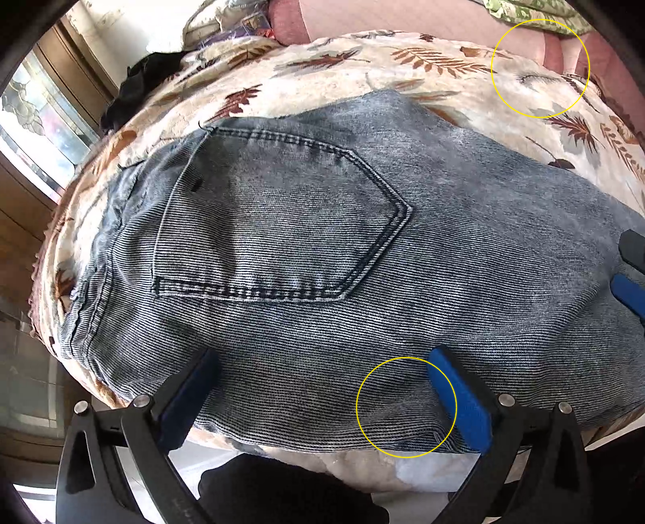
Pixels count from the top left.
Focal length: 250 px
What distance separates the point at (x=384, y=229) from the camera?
11.6 cm

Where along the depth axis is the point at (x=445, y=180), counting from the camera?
12.4 cm

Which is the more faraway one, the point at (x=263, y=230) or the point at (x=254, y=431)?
the point at (x=263, y=230)

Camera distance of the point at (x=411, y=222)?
11.6 cm

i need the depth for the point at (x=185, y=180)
11.2 cm

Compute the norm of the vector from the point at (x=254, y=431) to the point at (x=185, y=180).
12.8 cm

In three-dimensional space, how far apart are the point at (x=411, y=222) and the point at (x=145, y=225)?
14.0 cm

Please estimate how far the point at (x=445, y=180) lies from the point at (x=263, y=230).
10.7 cm

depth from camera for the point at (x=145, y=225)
10.5 cm

